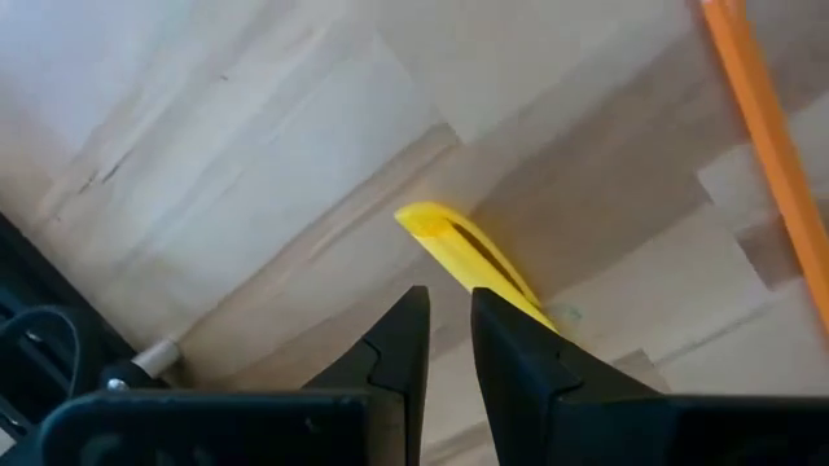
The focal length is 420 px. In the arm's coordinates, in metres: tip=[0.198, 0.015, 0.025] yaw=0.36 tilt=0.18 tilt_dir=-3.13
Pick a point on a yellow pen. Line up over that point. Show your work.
Yellow pen: at (466, 250)
Where the gripper would land: (462, 274)
Gap right in the picture ≈ 0.001 m
Gap up in the picture ≈ 0.008 m
Picture right, in the arm's axes = (cos(yaw), sin(yaw)) = (cos(0.36), sin(0.36)) = (0.936, 0.352)
Picture up, in the arm's axes = (-sin(yaw), cos(yaw)) = (-0.352, 0.936)
Move = gap right · picture right + gap up · picture up = 0.001 · (0.936, 0.352) + 0.008 · (-0.352, 0.936) = (-0.002, 0.008) m
Goal = tip + move = (0.198, 0.015) + (-0.002, 0.008) = (0.196, 0.023) m
Length of the move = √((-0.002)² + 0.008²) = 0.008 m
Lined up before moving (within 0.02 m)? 0.008 < 0.02, so yes
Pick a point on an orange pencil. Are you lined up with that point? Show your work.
Orange pencil: at (764, 123)
Where the gripper would land: (462, 274)
Gap right in the picture ≈ 0.076 m
Gap up in the picture ≈ 0.047 m
Picture right, in the arm's axes = (cos(yaw), sin(yaw)) = (cos(0.36), sin(0.36)) = (0.936, 0.352)
Picture up, in the arm's axes = (-sin(yaw), cos(yaw)) = (-0.352, 0.936)
Move = gap right · picture right + gap up · picture up = 0.076 · (0.936, 0.352) + 0.047 · (-0.352, 0.936) = (0.055, 0.071) m
Goal = tip + move = (0.198, 0.015) + (0.055, 0.071) = (0.253, 0.086) m
Length of the move = √(0.055² + 0.071²) = 0.090 m
Lined up (within 0.02 m)? 0.090 ≥ 0.02, so no
